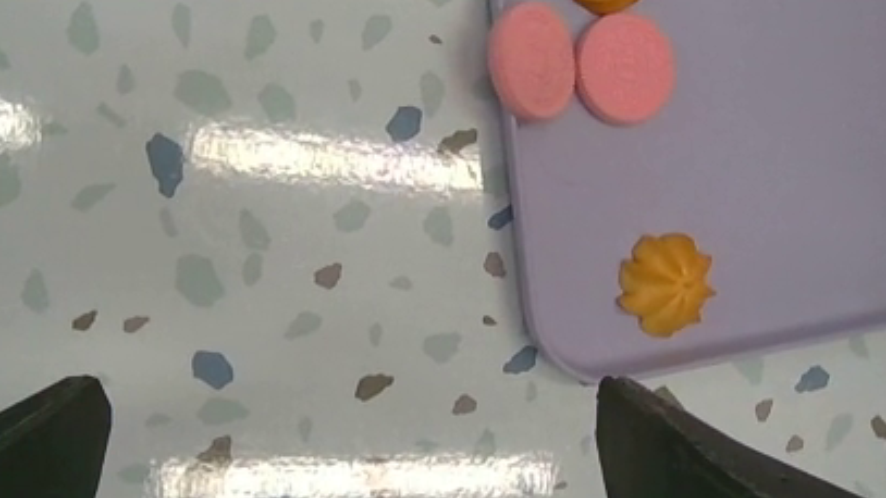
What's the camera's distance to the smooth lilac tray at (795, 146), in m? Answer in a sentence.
It's about 0.376 m away.
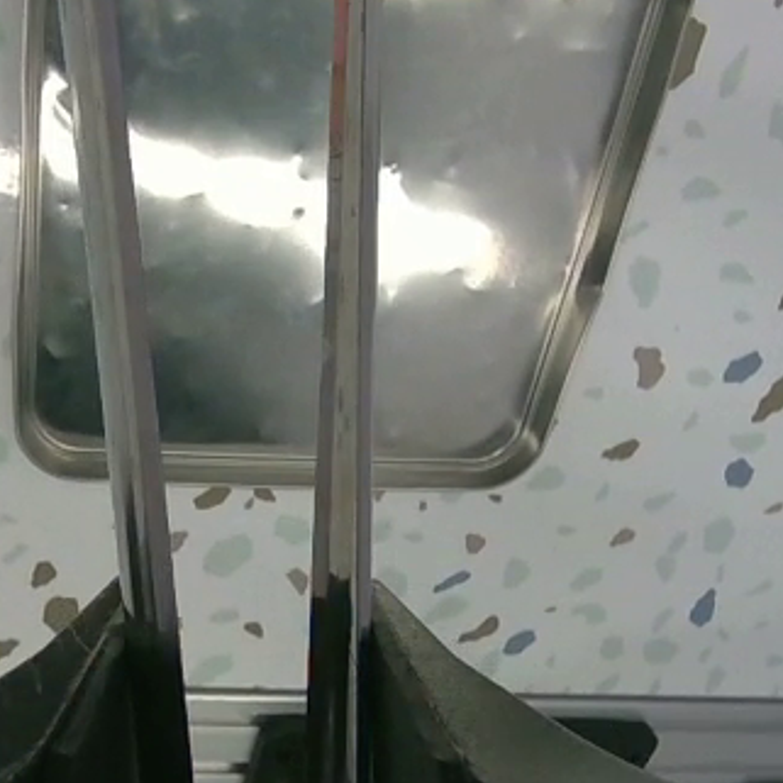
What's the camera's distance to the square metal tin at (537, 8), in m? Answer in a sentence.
It's about 0.276 m away.
